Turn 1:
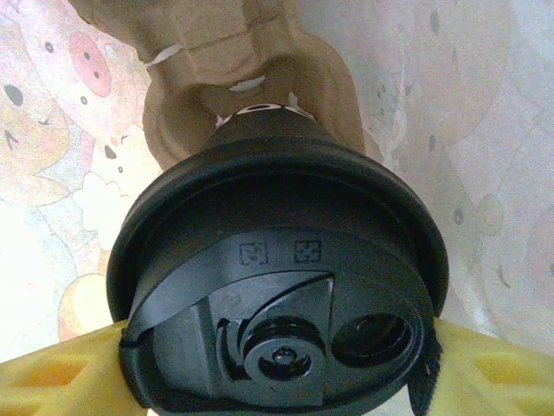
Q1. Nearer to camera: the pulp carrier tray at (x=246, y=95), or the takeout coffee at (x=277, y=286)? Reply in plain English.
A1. Comparing the pulp carrier tray at (x=246, y=95) and the takeout coffee at (x=277, y=286), the smaller distance from the camera belongs to the takeout coffee.

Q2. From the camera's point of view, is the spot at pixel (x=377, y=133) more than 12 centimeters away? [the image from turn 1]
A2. Yes

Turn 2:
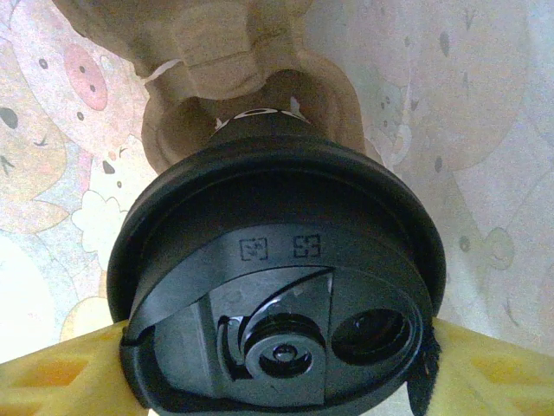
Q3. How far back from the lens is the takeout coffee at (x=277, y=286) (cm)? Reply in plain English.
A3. From the viewpoint of this photo, the takeout coffee at (x=277, y=286) is 7.1 centimeters away.

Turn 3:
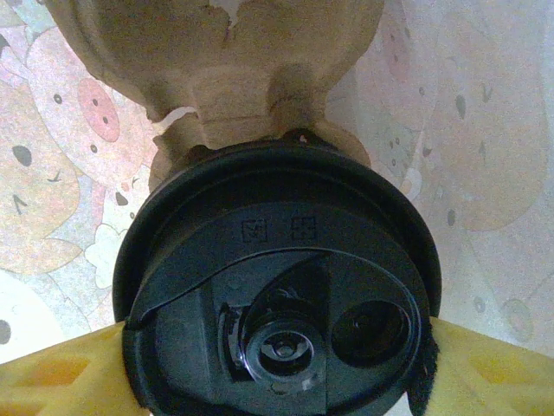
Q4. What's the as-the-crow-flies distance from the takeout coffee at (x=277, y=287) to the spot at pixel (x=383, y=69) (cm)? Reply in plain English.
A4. distance from the takeout coffee at (x=277, y=287) to the spot at pixel (x=383, y=69) is roughly 14.9 centimeters

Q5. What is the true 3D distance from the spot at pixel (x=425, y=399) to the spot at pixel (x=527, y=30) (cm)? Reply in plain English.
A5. Measured point to point, the spot at pixel (x=425, y=399) and the spot at pixel (x=527, y=30) are 18.1 centimeters apart.

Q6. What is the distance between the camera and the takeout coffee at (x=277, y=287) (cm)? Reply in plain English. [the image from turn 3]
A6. The range from the camera to the takeout coffee at (x=277, y=287) is 7.4 centimeters.

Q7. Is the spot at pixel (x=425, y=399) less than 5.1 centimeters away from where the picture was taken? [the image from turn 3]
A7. No

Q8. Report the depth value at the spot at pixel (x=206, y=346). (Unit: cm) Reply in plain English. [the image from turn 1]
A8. The spot at pixel (x=206, y=346) appears at a camera distance of 7.7 centimeters.

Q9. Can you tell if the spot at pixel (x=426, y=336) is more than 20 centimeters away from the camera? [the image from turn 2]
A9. No

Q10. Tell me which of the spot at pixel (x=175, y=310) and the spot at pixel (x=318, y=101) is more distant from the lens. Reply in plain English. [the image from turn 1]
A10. In terms of distance to the camera, between the spot at pixel (x=175, y=310) and the spot at pixel (x=318, y=101) the larger belongs to the spot at pixel (x=318, y=101).

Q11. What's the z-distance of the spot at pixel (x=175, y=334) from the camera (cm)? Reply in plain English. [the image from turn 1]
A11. In camera coordinates, the spot at pixel (x=175, y=334) has a depth of 7.6 centimeters.

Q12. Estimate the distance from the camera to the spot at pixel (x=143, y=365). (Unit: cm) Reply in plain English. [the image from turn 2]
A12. The spot at pixel (x=143, y=365) lies at roughly 7.7 centimeters from the camera.

